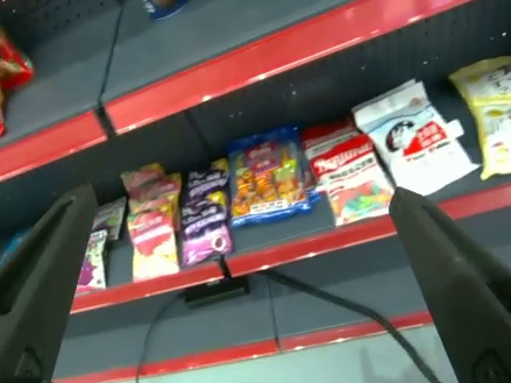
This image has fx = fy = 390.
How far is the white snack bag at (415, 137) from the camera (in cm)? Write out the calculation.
Real size: about 12.8 cm
Edge pixels: (383, 159), (443, 119)
Apparent size = sqrt((443 - 383)^2 + (159 - 119)^2) = 72 px
Depth = focal length * real size / apparent size = 390 * 12.8 / 72 = 69.3 cm
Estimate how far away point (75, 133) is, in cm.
49.0
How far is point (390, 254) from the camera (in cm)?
105.0
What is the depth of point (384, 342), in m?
1.002
